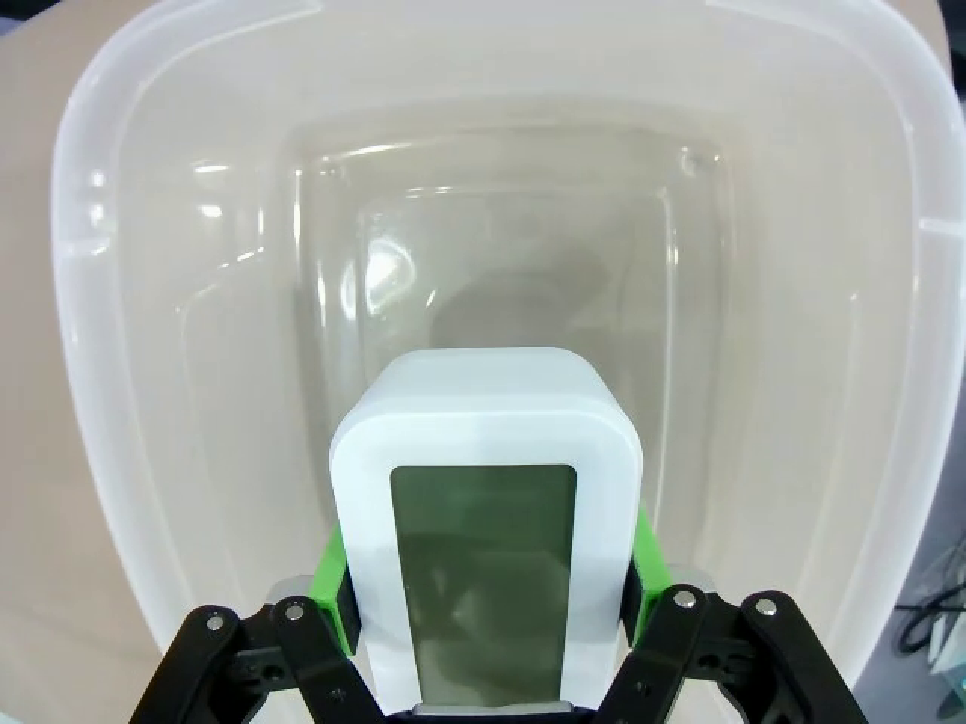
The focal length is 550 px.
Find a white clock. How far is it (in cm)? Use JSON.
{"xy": [488, 466], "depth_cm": 10.5}
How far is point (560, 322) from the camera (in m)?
0.198
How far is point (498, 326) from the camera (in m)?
0.200
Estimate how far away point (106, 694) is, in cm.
30.2
